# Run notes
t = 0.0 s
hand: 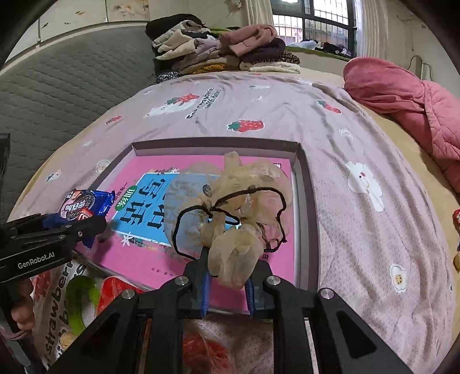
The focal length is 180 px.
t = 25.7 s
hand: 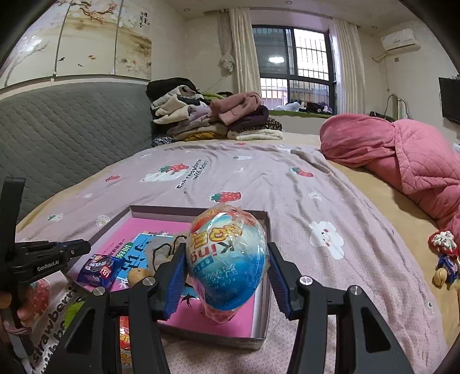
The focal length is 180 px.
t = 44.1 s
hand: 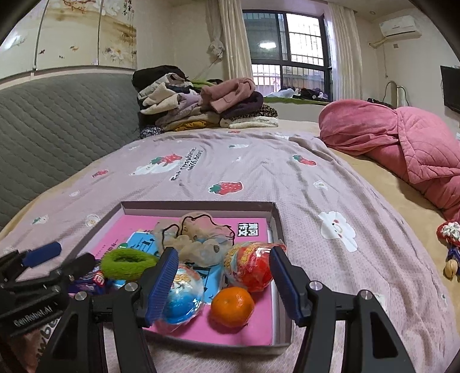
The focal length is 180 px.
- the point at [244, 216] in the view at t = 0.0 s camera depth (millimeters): 103
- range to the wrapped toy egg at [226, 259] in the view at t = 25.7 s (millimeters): 85
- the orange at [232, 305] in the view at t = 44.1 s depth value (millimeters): 131
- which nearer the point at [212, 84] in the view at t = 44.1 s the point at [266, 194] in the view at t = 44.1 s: point at [266, 194] in the view at t = 44.1 s
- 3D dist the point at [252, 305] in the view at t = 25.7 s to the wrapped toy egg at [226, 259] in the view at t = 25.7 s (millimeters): 129
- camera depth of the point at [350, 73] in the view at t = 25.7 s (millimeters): 1670
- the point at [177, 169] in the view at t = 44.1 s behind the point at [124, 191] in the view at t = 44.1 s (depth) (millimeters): 99
